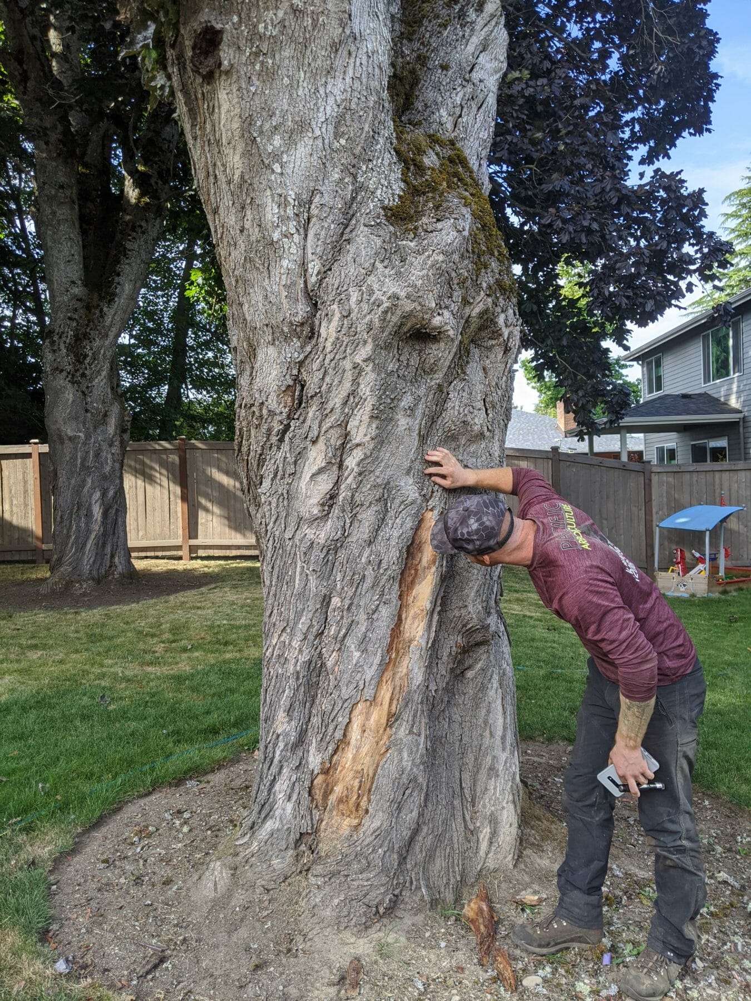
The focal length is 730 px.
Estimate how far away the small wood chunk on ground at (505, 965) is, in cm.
260.2
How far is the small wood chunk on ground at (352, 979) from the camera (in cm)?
255.6
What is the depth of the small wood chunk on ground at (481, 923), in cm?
285.5
